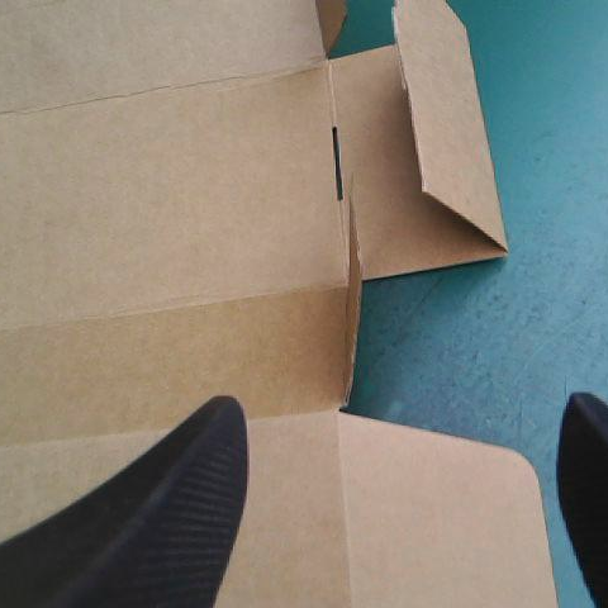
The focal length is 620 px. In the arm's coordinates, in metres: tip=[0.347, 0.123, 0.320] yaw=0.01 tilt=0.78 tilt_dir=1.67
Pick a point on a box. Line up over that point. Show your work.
Box: pixel (193, 171)
Where the gripper would land: (427, 510)
Gap right in the picture ≈ -0.166 m
Gap up in the picture ≈ 0.227 m
Picture right, in the arm's axes = (cos(yaw), sin(yaw)) = (cos(0.01), sin(0.01)) = (1.000, 0.010)
Picture up, in the arm's axes = (-sin(yaw), cos(yaw)) = (-0.010, 1.000)
Move = gap right × picture right + gap up × picture up = -0.166 × (1.000, 0.010) + 0.227 × (-0.010, 1.000) = (-0.168, 0.225) m
Goal = tip + move = (0.347, 0.123) + (-0.168, 0.225) = (0.179, 0.348) m
Length of the move = √((-0.168)² + 0.225²) = 0.281 m
Lined up already (within 0.02 m)? 0.281 ≥ 0.02, so no
